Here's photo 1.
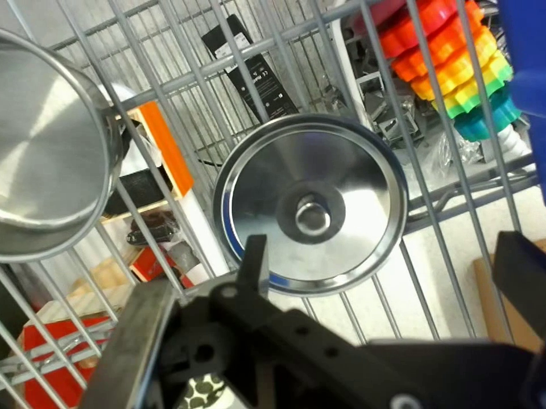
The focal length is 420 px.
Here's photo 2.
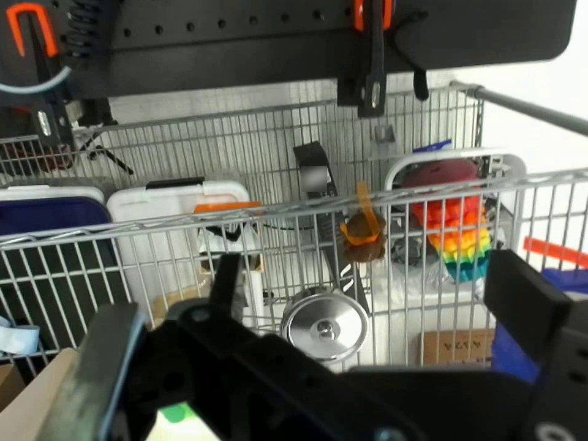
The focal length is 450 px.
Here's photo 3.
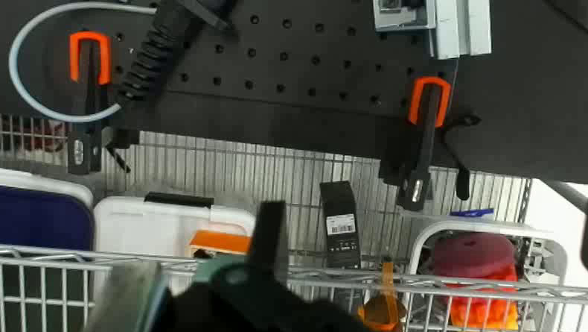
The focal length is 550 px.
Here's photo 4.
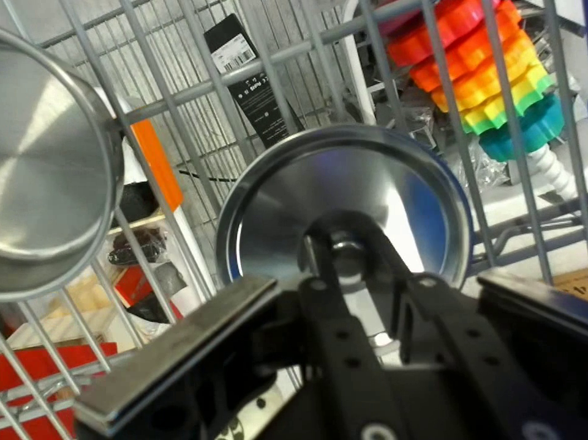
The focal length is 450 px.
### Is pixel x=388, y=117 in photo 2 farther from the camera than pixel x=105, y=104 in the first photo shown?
Yes.

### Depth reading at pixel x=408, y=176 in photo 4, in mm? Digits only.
184

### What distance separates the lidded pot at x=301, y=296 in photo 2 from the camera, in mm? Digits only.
526

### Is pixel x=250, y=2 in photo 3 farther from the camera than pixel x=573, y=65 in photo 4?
No.

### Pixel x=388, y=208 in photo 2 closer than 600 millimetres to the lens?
Yes.

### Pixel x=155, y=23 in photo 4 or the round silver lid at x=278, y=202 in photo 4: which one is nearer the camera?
round silver lid at x=278, y=202 in photo 4

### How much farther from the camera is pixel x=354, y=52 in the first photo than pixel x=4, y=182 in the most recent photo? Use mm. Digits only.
468

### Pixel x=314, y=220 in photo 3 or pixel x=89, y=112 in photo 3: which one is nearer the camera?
pixel x=89, y=112 in photo 3

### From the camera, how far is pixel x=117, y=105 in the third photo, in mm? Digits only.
431

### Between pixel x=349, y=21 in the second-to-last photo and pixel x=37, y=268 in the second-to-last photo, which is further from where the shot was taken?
pixel x=37, y=268 in the second-to-last photo

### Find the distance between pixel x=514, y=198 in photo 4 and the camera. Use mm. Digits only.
676

